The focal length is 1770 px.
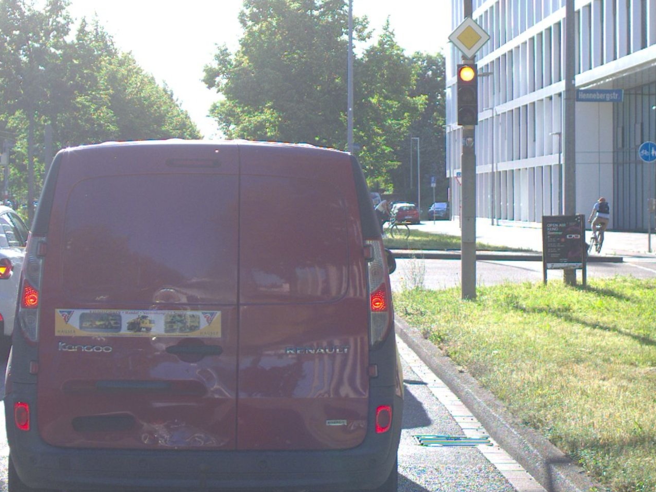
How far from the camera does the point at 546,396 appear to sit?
1249 cm

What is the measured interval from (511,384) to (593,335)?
4.96 meters

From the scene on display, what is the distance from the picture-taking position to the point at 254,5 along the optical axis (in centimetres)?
6977

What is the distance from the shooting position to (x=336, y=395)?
7518mm

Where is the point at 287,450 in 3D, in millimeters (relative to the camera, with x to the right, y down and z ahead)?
(-173, 858, 7502)

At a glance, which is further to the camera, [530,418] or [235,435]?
[530,418]

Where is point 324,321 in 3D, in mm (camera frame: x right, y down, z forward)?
(-15, 315, 7507)

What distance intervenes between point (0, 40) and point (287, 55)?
1104 centimetres

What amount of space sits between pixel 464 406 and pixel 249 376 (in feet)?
19.7

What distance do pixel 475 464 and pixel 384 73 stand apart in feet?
185

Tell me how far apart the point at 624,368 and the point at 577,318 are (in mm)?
5283

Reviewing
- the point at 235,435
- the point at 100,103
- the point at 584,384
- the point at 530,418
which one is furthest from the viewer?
the point at 100,103

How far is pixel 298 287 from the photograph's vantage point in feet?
24.6

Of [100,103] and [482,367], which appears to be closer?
[482,367]

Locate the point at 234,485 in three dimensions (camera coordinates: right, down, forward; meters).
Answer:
(-0.39, 1.00, 7.44)

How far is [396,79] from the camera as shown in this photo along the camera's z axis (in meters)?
66.5

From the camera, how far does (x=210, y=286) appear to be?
7.45 m

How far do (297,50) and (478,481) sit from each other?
56.9m

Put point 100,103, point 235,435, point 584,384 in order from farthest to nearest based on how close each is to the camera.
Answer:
point 100,103
point 584,384
point 235,435

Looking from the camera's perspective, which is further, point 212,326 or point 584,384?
point 584,384

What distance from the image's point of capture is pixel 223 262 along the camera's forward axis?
748 centimetres

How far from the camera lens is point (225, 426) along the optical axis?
745 centimetres

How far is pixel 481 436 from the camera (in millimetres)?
11817
